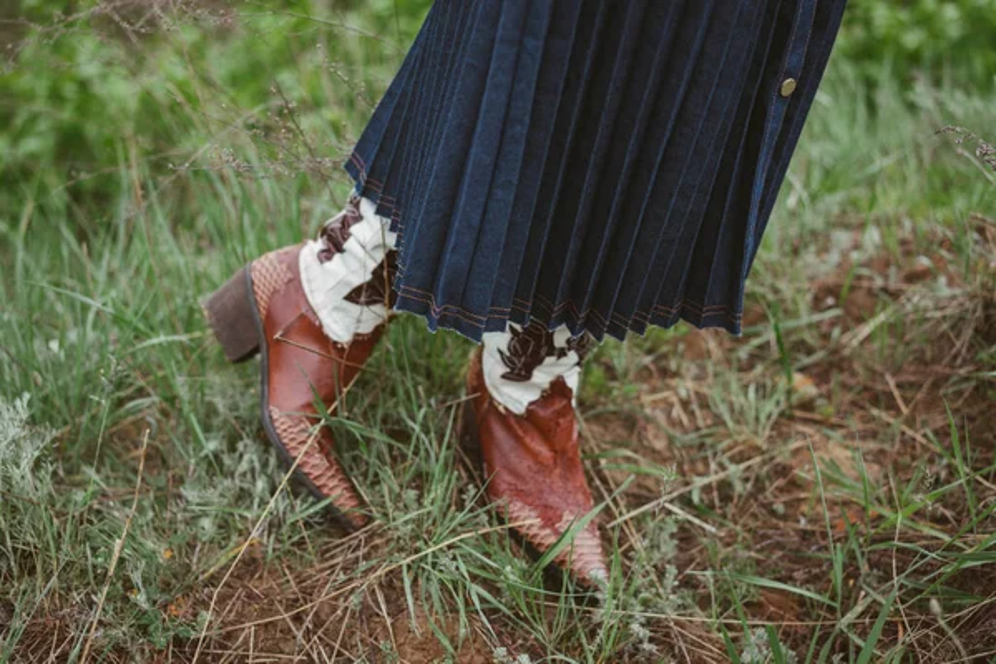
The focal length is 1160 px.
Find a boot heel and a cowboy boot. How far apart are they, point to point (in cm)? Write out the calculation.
Boot heel: at (234, 317), depth ≈ 105.4 cm
Cowboy boot: at (311, 339), depth ≈ 101.6 cm
Difference across the image ≈ 7.8 cm
Depth difference = 105.4 - 101.6 = 3.8 cm
Straight-line distance = sqrt(difference across the image^2 + depth difference^2) = sqrt(7.8^2 + 3.8^2) = 8.7 cm
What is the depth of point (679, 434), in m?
1.20
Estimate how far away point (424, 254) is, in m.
0.85
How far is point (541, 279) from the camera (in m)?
0.90
